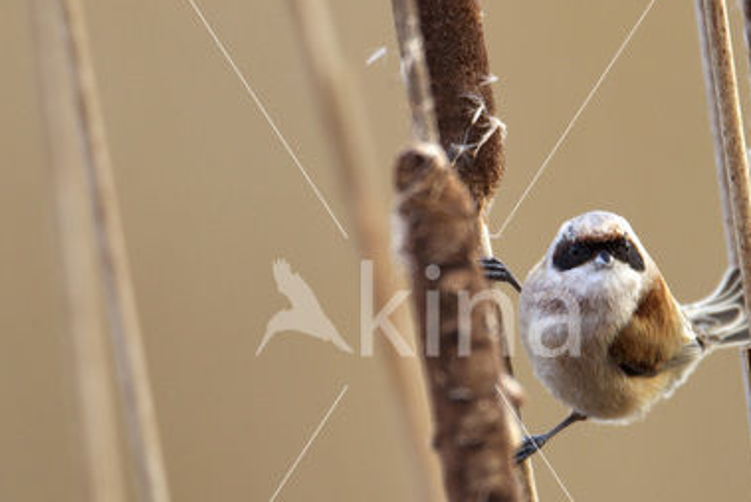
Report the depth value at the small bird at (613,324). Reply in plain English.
Approximately 33.7 centimetres.
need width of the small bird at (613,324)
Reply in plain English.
4.9 centimetres, roughly.
